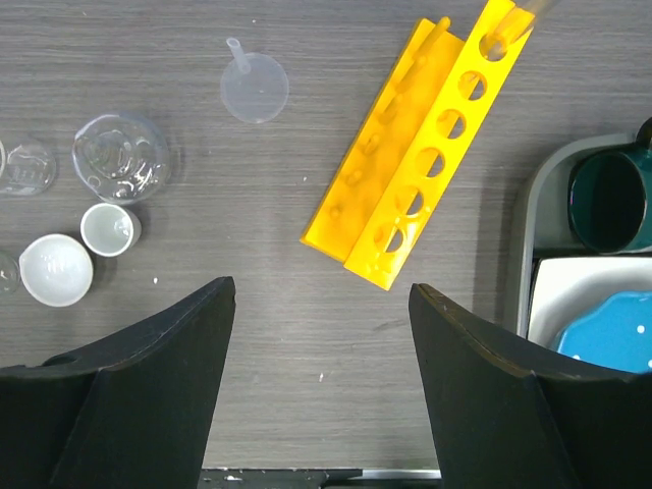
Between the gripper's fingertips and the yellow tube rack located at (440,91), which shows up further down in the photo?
the gripper's fingertips
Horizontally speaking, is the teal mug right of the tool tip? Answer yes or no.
yes
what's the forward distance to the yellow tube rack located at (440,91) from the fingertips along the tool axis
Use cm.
19.0
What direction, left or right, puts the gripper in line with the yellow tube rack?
right
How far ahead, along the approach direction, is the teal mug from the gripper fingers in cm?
17.0
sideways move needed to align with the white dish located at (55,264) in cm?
24.6 to the left
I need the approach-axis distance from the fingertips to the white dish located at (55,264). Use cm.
13.4
